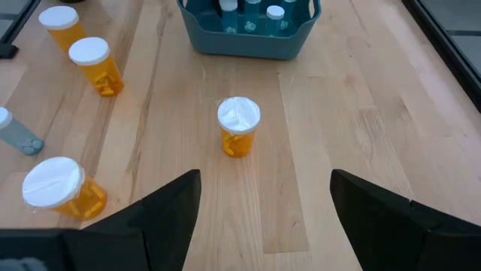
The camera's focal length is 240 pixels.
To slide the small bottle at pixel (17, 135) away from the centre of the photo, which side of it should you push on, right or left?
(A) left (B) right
B
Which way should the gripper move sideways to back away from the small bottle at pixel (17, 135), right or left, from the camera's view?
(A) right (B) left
A
